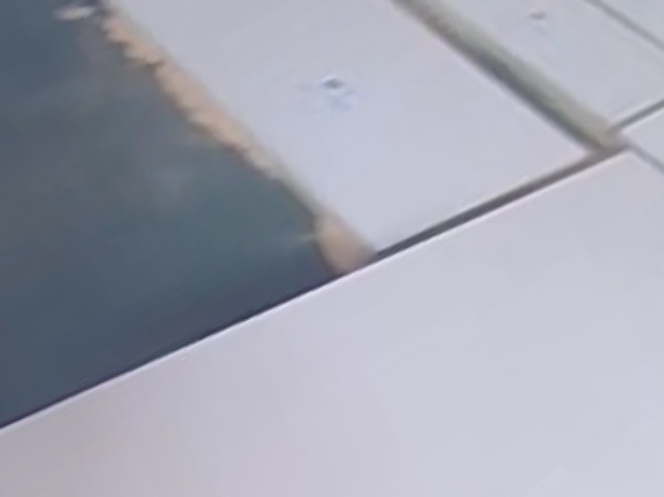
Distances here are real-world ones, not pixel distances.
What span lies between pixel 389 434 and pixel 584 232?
238mm

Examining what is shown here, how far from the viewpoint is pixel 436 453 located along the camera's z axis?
2.964 feet

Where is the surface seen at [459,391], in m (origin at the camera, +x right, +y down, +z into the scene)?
(0.096, 0.108, 0.908)

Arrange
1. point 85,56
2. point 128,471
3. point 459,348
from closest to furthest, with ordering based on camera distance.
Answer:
1. point 128,471
2. point 459,348
3. point 85,56

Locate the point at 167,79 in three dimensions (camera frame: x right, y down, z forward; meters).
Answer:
(-0.160, -0.164, 1.152)

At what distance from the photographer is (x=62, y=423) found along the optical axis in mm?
808

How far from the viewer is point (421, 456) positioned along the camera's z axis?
90.1 cm

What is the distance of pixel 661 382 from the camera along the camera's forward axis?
0.928m

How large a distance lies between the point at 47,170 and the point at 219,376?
0.966 feet

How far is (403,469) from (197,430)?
6.24 inches

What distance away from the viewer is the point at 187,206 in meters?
1.012

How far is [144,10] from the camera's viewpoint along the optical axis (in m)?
1.203

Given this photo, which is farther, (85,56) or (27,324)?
(85,56)

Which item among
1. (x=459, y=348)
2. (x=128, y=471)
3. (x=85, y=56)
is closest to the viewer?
(x=128, y=471)

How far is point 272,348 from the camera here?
0.884 metres

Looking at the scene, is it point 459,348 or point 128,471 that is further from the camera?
point 459,348

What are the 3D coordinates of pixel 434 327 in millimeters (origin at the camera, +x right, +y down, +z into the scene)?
(79, 61, 921)

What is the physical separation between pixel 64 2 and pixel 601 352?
631 mm

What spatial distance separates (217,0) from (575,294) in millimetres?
508

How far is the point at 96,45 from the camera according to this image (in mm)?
1168

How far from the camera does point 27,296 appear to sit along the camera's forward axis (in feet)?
3.061

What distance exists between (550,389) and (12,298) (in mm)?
422
